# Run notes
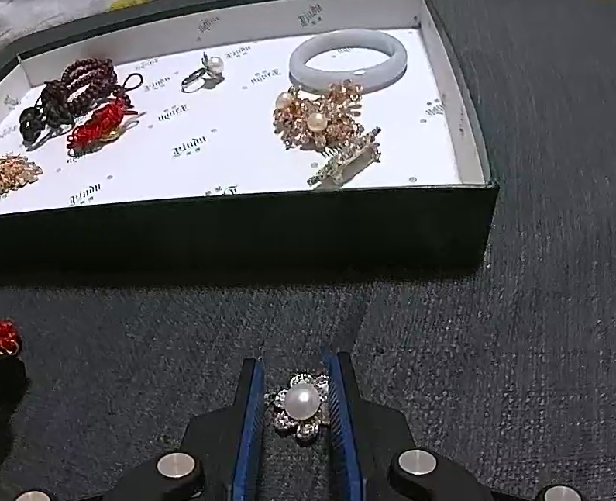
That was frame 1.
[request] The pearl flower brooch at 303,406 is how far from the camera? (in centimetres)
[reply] About 13.0 cm.
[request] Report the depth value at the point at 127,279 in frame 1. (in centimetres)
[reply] About 18.0 cm.
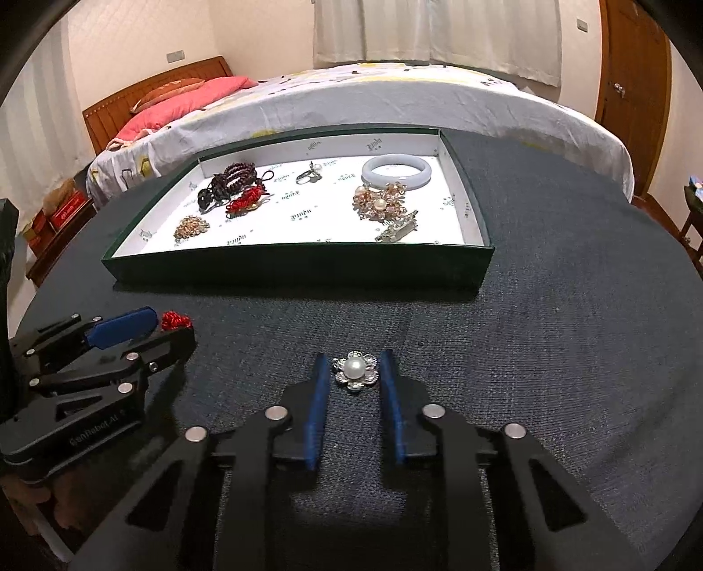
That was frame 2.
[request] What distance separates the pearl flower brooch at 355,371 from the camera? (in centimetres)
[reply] About 12.2 cm.
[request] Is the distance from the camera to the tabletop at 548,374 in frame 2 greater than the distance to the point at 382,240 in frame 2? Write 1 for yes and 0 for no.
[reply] 0
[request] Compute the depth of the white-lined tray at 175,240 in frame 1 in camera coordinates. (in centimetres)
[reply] About 16.7 cm.
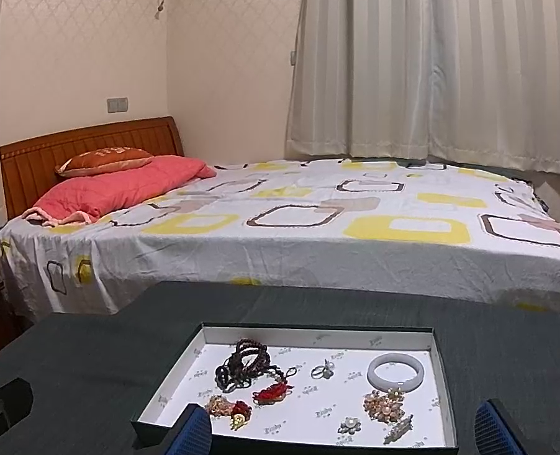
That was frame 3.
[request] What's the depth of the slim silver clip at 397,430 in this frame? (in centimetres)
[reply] About 32.7 cm.
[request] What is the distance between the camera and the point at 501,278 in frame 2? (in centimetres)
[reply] About 15.5 cm.
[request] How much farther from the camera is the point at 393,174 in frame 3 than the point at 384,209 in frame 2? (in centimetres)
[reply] 141.7 cm.
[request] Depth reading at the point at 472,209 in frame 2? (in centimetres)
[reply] About 16.3 cm.
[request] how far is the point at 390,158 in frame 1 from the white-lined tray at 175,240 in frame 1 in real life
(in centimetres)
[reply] About 9.9 cm.
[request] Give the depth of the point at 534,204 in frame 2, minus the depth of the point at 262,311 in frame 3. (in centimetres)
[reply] -44.5 cm.
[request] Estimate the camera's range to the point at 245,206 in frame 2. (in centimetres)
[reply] About 23.0 cm.
